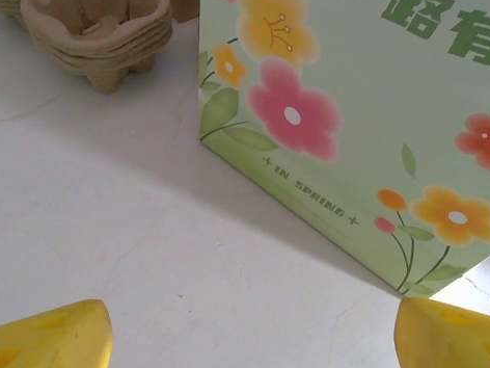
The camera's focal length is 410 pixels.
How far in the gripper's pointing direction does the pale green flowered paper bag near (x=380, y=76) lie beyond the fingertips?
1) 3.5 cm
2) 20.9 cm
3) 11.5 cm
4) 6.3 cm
3) 11.5 cm
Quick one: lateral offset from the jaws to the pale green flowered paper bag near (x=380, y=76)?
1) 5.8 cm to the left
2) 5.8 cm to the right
2) 5.8 cm to the right
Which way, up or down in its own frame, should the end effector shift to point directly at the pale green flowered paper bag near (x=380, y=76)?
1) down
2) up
2) up
